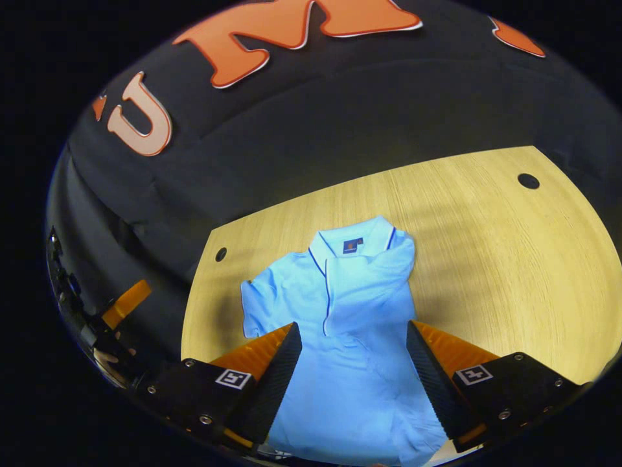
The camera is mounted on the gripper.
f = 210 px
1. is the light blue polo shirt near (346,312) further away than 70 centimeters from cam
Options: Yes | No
No
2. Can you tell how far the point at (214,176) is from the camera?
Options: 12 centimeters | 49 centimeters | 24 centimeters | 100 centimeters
49 centimeters
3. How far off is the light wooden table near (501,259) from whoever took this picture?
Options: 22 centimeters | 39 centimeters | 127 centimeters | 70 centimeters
22 centimeters
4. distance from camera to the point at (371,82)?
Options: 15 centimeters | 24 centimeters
24 centimeters
